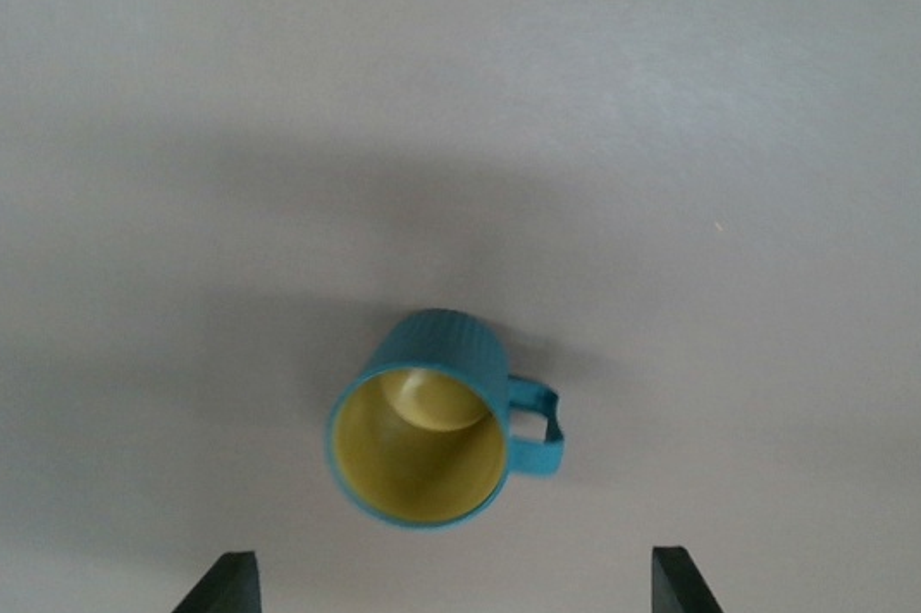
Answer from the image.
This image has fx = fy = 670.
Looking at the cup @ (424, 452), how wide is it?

9.6 cm or so.

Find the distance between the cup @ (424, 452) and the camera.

Maybe 36.6 cm.

